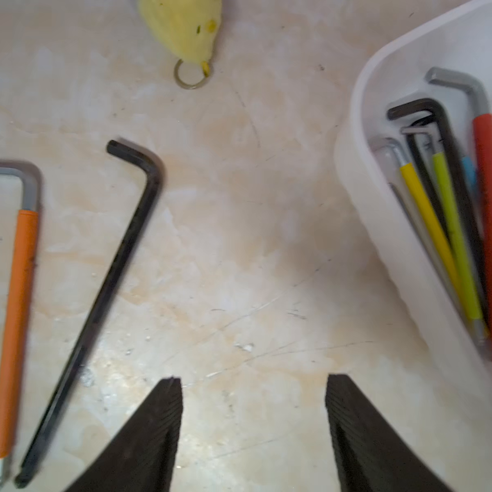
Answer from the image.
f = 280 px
Input: Where is the hex key at (118,149) left-right relative to the gripper fingers, and how far (cm)?
Output: Left by 9.9 centimetres
Input: If the hand keeps moving straight where it points, how far until the fingertips are level with the hex key at (118,149) (cm)?
Output: About 15.0 centimetres
Input: tell me up or down in the wrist image to point at the hex key at (118,149)
Output: Up
